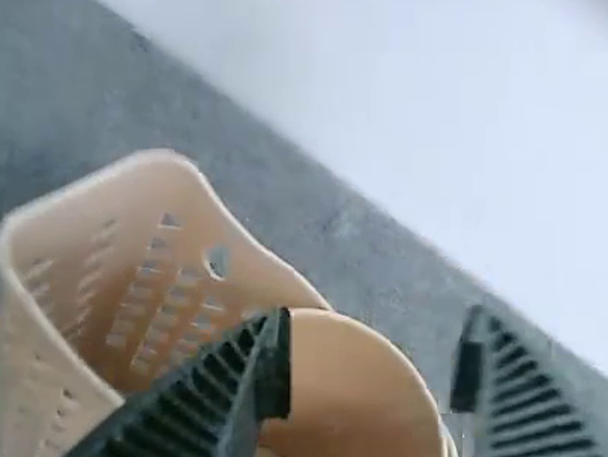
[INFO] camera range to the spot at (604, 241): 43.6 centimeters
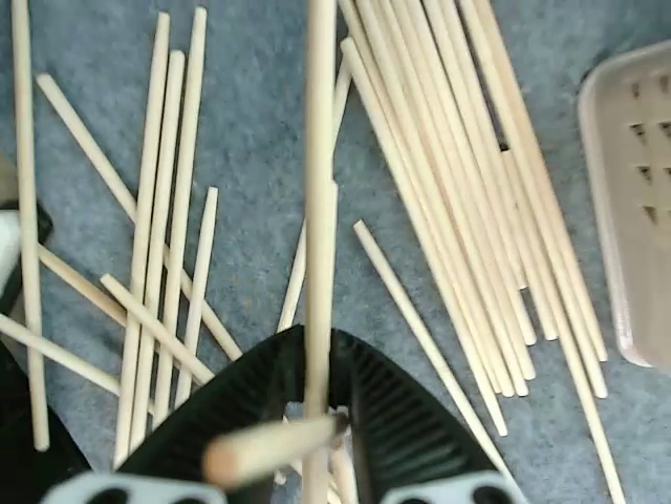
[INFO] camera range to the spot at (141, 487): 7.1 centimeters
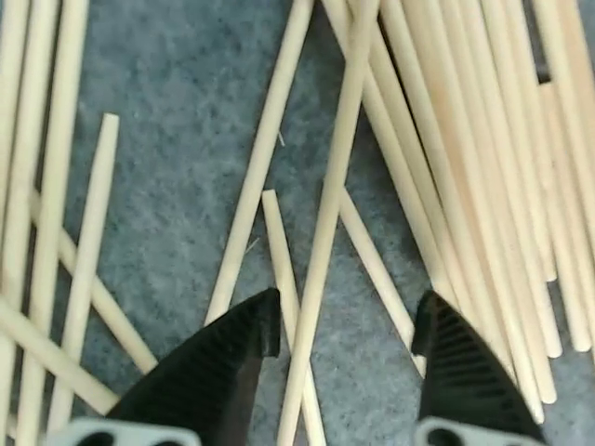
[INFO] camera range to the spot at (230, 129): 12.3 centimeters
